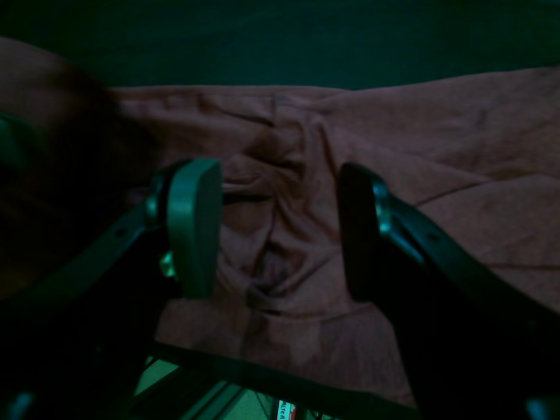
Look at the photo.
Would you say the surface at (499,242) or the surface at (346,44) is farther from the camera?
the surface at (346,44)
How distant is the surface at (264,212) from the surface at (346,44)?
roughly 13.0cm
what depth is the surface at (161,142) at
roughly 25.3cm
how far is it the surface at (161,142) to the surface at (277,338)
roughly 17.3cm
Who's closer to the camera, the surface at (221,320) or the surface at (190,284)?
the surface at (190,284)
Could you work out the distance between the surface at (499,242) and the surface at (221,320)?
roughly 18.3cm
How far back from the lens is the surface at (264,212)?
roughly 22.7cm
